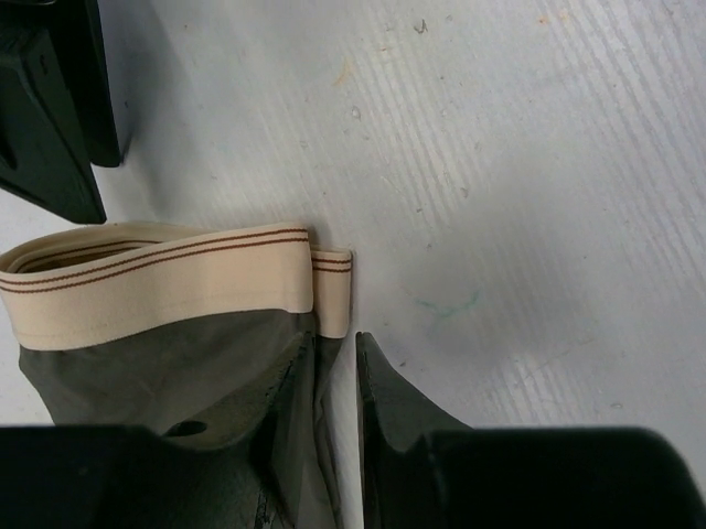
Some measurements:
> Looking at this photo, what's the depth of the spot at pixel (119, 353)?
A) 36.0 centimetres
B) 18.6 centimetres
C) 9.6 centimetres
B) 18.6 centimetres
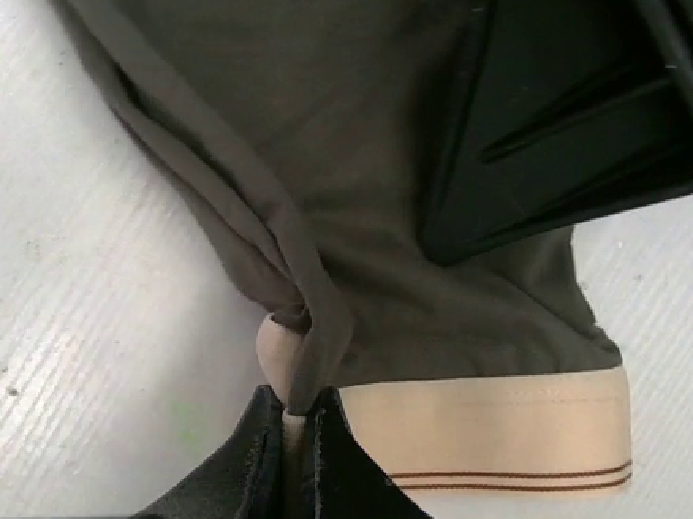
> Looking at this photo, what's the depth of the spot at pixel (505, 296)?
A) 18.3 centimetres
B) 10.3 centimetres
A) 18.3 centimetres
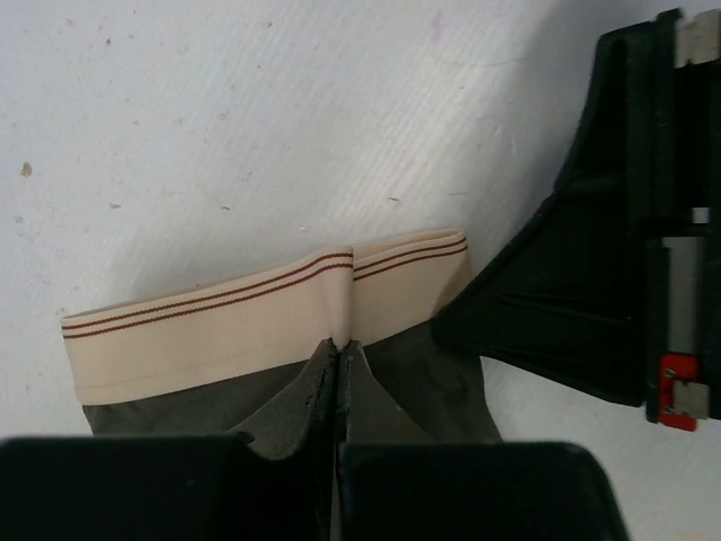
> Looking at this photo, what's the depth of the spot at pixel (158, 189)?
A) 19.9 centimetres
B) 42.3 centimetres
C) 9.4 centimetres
A) 19.9 centimetres
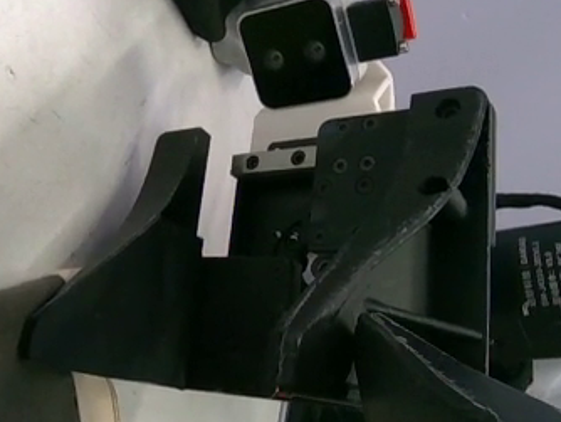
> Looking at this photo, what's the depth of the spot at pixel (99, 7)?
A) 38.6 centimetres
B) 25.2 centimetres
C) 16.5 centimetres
B) 25.2 centimetres
